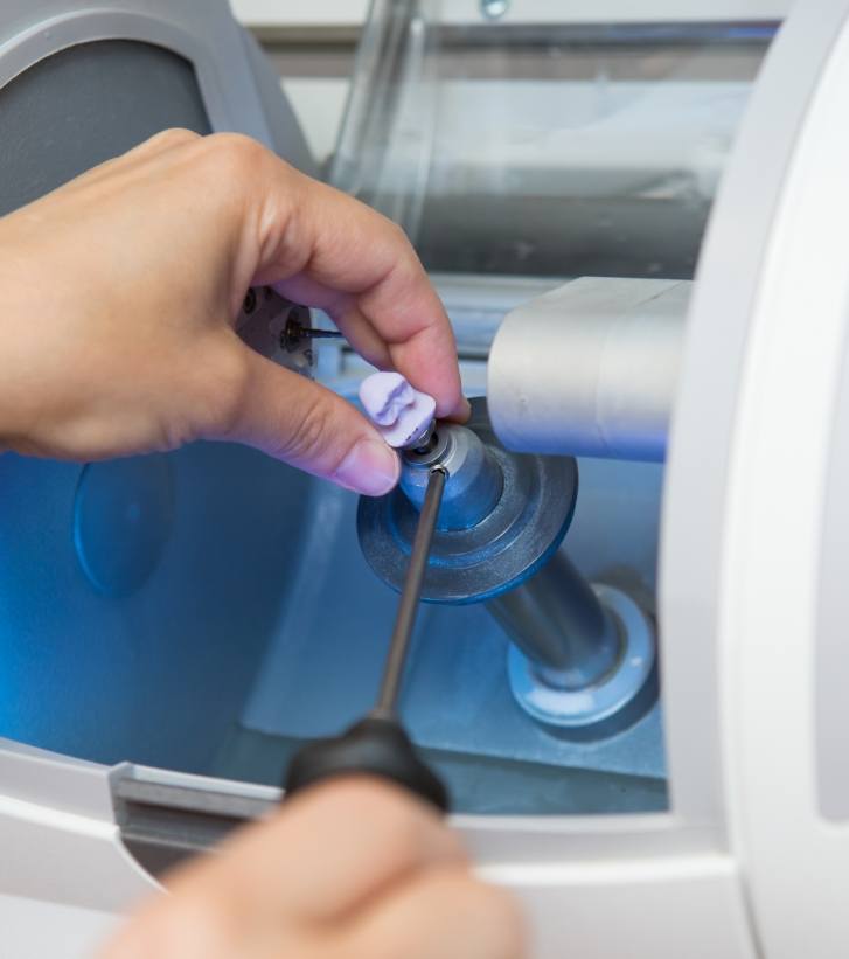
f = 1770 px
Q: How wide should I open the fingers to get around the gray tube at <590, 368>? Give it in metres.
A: approximately 0.053 m
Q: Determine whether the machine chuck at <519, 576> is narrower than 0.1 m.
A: yes
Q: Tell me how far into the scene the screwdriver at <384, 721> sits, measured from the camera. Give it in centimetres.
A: approximately 41.2 cm
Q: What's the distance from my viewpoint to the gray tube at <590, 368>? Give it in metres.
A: approximately 0.473 m
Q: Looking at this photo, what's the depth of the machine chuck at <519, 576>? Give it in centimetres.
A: approximately 53.5 cm
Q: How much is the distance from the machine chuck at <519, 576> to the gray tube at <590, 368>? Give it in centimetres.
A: approximately 8.7 cm
